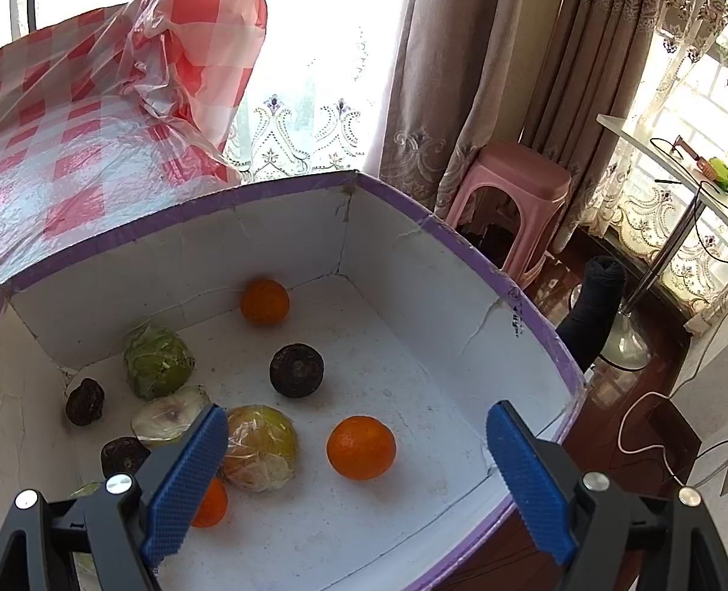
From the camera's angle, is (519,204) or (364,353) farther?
(519,204)

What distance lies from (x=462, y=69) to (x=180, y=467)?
1034 millimetres

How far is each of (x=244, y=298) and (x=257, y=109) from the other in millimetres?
877

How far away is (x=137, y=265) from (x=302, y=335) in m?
0.15

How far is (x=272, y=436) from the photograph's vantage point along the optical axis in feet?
0.71

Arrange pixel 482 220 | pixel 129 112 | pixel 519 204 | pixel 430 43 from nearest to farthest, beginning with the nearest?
pixel 129 112 < pixel 430 43 < pixel 519 204 < pixel 482 220

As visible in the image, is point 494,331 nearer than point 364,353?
Yes

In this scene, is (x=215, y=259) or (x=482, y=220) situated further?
(x=482, y=220)

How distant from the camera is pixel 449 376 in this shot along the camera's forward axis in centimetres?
28.1

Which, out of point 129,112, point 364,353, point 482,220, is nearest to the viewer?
point 364,353

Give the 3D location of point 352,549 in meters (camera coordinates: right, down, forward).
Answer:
(-0.007, 0.163, 0.196)

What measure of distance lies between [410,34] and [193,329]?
92.5cm

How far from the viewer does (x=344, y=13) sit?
0.78 meters

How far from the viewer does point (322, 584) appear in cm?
17.6

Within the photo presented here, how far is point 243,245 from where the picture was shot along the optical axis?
0.928 feet

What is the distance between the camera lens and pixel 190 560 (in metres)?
0.17

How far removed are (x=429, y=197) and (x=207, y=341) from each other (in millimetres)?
999

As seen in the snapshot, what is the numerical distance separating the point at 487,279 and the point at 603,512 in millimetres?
190

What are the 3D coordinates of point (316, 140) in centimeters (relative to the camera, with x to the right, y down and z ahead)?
(-14.8, -48.8, 108.0)

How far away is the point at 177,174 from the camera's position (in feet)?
0.86

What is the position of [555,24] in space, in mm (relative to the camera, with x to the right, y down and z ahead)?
(677, -968, 907)

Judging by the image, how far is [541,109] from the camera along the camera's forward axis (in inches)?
45.45

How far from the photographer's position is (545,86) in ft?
3.56
